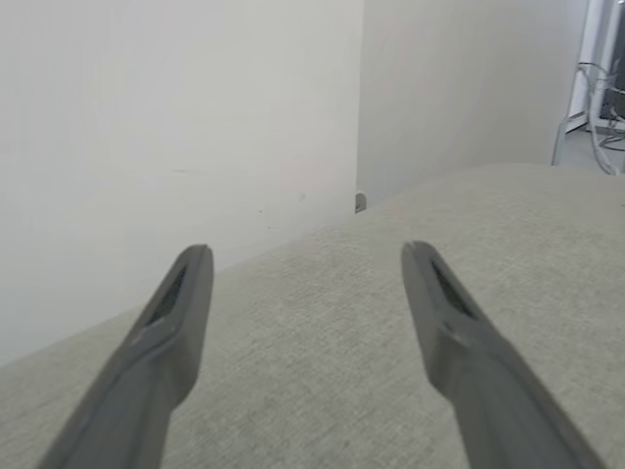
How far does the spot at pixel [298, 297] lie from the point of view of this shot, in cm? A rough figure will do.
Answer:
about 27 centimeters
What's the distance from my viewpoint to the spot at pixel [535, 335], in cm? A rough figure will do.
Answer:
about 23 centimeters
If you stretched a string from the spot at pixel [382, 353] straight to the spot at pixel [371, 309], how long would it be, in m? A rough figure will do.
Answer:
about 0.04 meters
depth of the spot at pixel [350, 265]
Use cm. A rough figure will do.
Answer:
about 31 centimeters
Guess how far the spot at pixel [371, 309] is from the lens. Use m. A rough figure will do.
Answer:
about 0.26 meters
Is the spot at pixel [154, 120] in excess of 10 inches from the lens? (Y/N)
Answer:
Y
